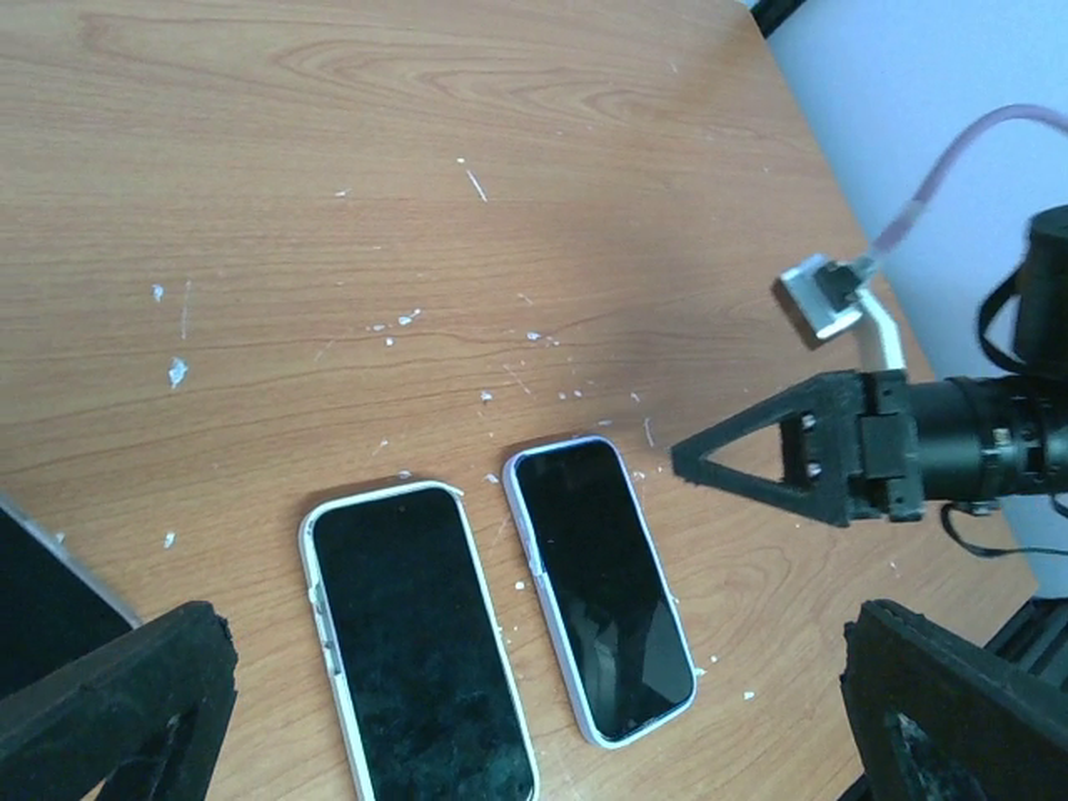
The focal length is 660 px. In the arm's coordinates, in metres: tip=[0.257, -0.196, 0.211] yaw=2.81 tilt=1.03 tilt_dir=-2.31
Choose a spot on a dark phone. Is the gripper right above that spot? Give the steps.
Dark phone: pixel (57, 616)
Where the gripper would land: (250, 697)
Gap right in the image: about -0.069 m
Gap up in the image: about 0.023 m
Image right, in the arm's axes = (cos(yaw), sin(yaw)) = (cos(2.81), sin(2.81)) = (-0.946, 0.326)
Image up, in the arm's axes = (-sin(yaw), cos(yaw)) = (-0.326, -0.946)
Move = gap right * image right + gap up * image up = -0.069 * (-0.946, 0.326) + 0.023 * (-0.326, -0.946) = (0.058, -0.044) m
Goal = tip + move = (0.257, -0.196) + (0.058, -0.044) = (0.315, -0.240) m
Length of the move = sqrt(0.058^2 + (-0.044)^2) = 0.073 m
Lined up (within 0.02 m)? 0.073 >= 0.02, so no
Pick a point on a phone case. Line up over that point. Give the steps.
Phone case: pixel (543, 583)
Where the gripper would land: (250, 697)
Gap right in the image: about 0.126 m
Gap up in the image: about 0.055 m
Image right, in the arm's axes = (cos(yaw), sin(yaw)) = (cos(2.81), sin(2.81)) = (-0.946, 0.326)
Image up, in the arm's axes = (-sin(yaw), cos(yaw)) = (-0.326, -0.946)
Move = gap right * image right + gap up * image up = 0.126 * (-0.946, 0.326) + 0.055 * (-0.326, -0.946) = (-0.137, -0.011) m
Goal = tip + move = (0.257, -0.196) + (-0.137, -0.011) = (0.120, -0.207) m
Length of the move = sqrt((-0.137)^2 + (-0.011)^2) = 0.137 m
Lined up to begin with (within 0.02 m)? 0.137 >= 0.02, so no
